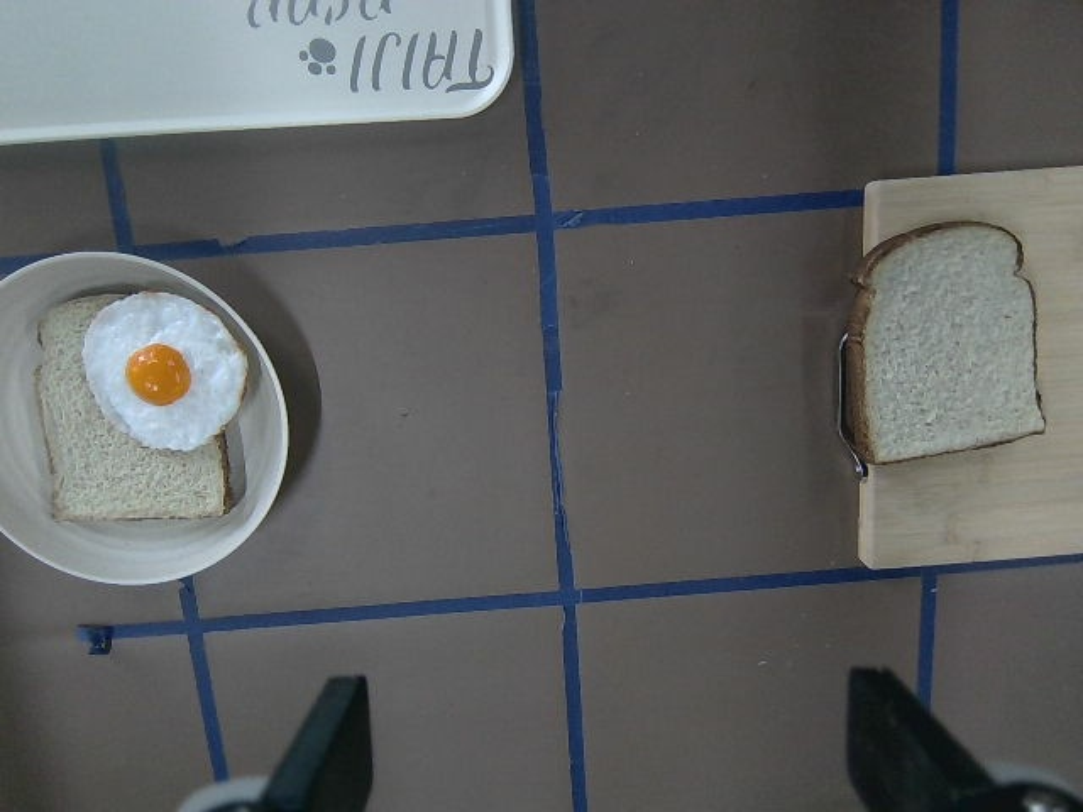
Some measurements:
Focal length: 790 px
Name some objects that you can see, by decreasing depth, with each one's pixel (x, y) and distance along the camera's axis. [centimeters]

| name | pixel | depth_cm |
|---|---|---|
| wooden cutting board | [1024, 498] | 49.0 |
| white bowl | [139, 552] | 48.8 |
| bread slice | [98, 469] | 46.9 |
| bread slice | [941, 349] | 45.7 |
| fried egg | [164, 369] | 44.4 |
| white tray | [70, 68] | 43.6 |

